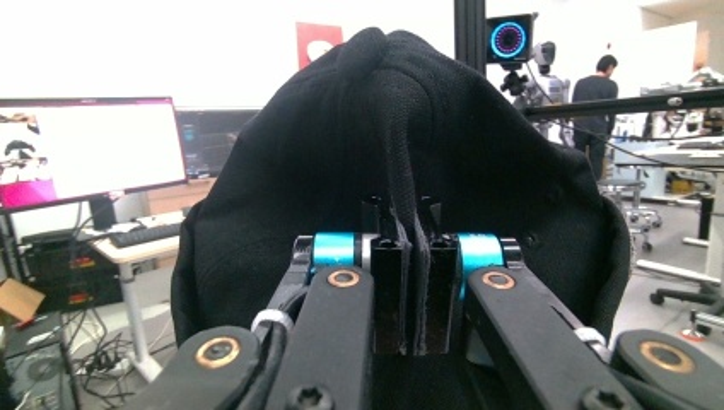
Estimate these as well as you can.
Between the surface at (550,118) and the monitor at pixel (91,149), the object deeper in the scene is the monitor at pixel (91,149).
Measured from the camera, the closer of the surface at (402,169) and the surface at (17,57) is the surface at (402,169).
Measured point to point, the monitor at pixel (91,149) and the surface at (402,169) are 1.59 metres apart.
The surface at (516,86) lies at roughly 1.13 metres from the camera.
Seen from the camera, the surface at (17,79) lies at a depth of 2.16 metres.
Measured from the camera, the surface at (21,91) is 2.17 metres away.
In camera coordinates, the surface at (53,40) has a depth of 2.22 metres.
